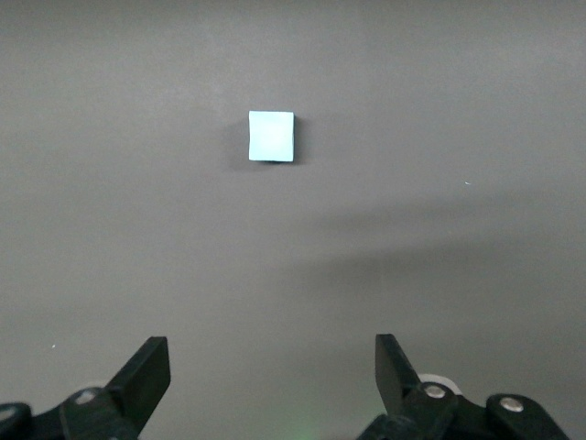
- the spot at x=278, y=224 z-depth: 54.4 cm
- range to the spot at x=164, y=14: 47.5 cm
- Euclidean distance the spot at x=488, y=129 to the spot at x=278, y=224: 33.4 cm
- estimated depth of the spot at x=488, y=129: 50.6 cm
